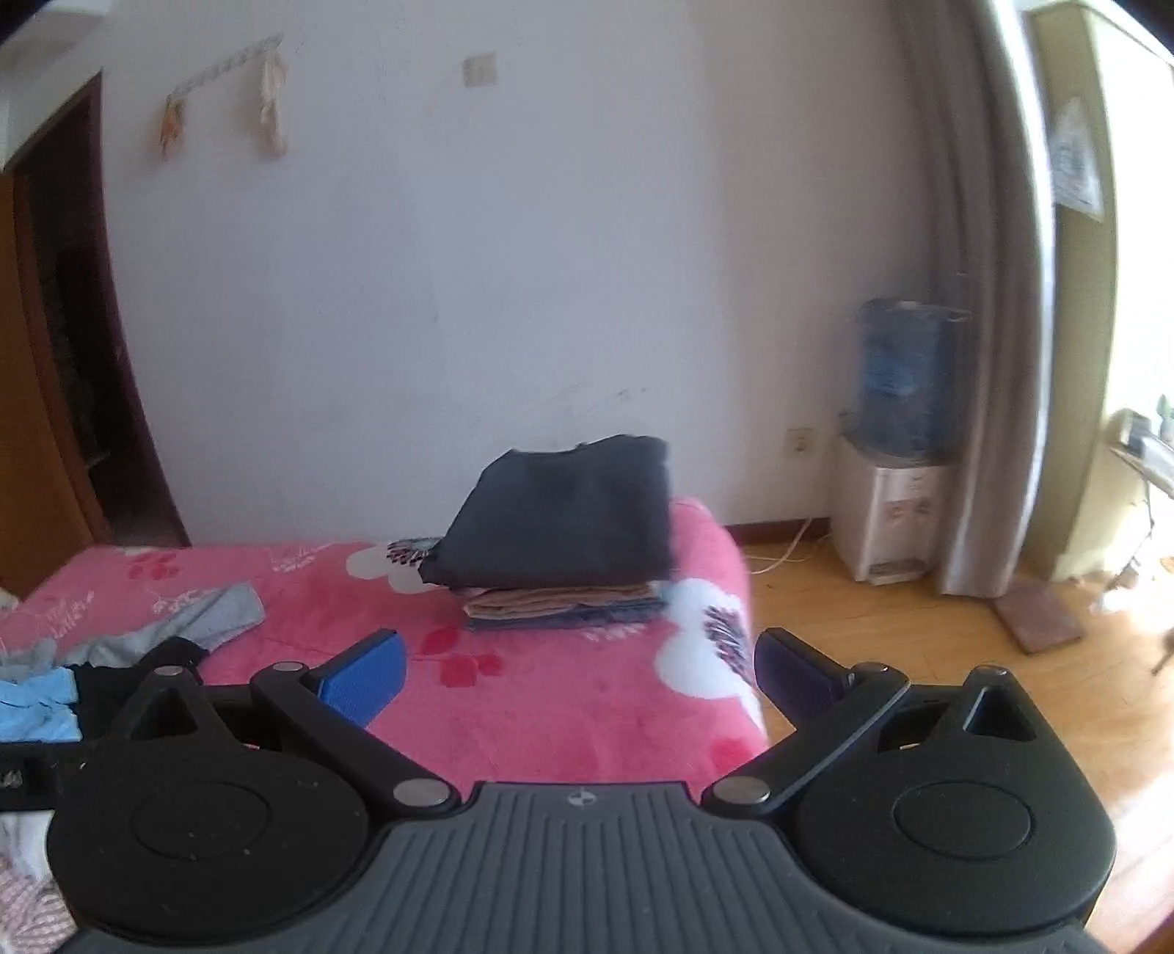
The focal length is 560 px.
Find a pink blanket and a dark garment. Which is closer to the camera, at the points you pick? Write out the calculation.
Pink blanket: pixel (658, 700), depth ~ 49.5 cm
Dark garment: pixel (585, 514), depth ~ 59.7 cm
Depths: 49.5 < 59.7
Closer to the camera: pink blanket
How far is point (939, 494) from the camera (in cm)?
116.4
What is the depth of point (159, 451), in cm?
157.5
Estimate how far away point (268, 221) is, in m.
1.188
